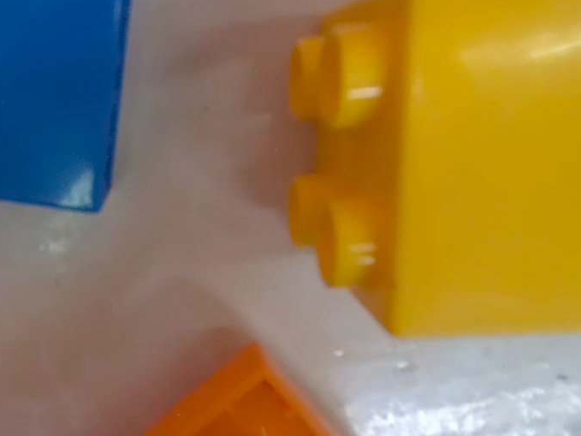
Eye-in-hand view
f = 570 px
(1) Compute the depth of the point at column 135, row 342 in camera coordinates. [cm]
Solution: 9.0 centimeters
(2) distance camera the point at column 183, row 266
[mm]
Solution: 90 millimeters
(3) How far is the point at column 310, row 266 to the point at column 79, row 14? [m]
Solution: 0.049 meters
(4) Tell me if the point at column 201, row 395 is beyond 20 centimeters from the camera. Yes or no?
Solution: no
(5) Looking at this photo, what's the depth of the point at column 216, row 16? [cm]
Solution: 8.4 centimeters
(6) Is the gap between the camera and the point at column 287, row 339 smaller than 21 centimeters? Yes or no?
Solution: yes
